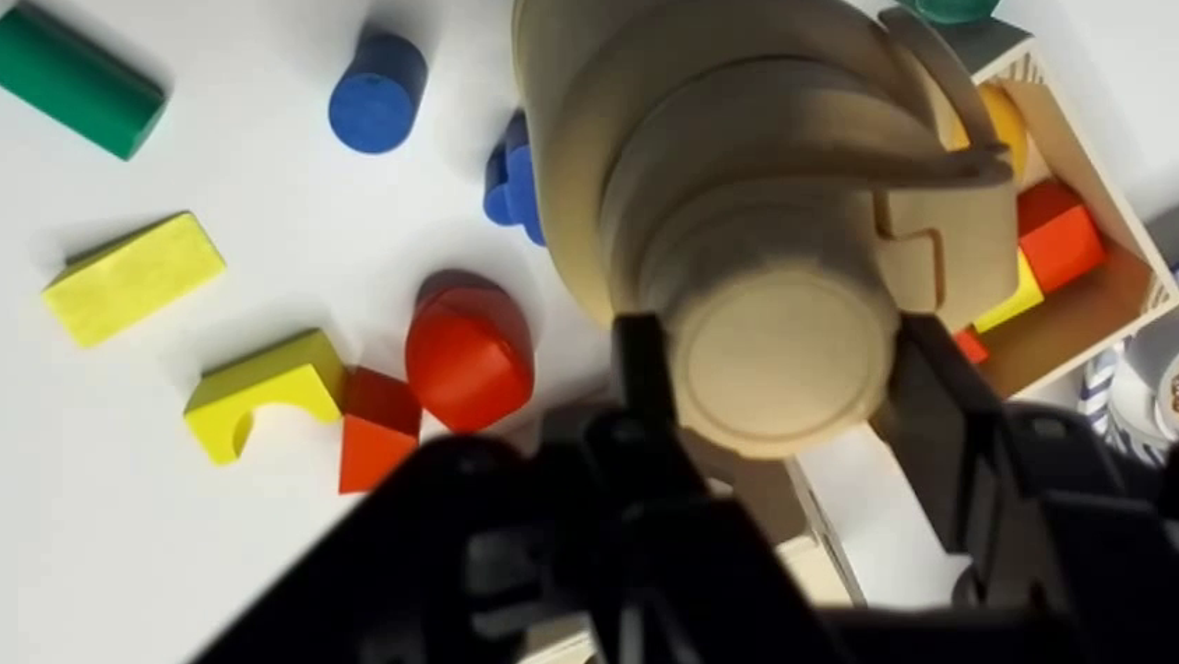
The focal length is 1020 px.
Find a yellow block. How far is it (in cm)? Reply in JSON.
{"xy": [151, 267], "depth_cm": 43.6}
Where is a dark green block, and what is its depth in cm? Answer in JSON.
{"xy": [39, 58], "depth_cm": 38.0}
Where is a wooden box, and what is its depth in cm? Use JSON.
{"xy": [1126, 292], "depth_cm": 41.6}
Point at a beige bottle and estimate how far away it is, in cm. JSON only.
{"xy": [766, 211], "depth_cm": 16.6}
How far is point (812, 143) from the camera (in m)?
0.174
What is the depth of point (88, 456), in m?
0.483
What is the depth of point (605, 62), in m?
0.212
